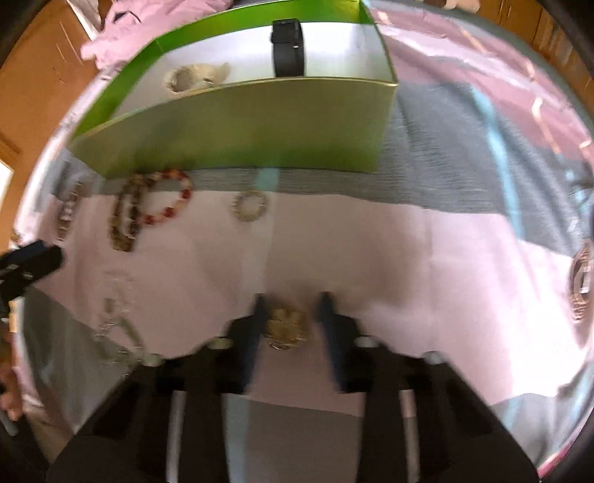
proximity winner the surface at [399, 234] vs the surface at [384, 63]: The surface at [384, 63]
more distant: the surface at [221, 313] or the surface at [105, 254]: The surface at [105, 254]
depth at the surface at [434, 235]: 12.2 cm
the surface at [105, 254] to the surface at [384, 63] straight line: 24.7 cm
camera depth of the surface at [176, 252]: 14.1 cm
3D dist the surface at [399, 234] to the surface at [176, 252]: 14.4 cm
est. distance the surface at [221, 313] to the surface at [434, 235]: 13.7 cm
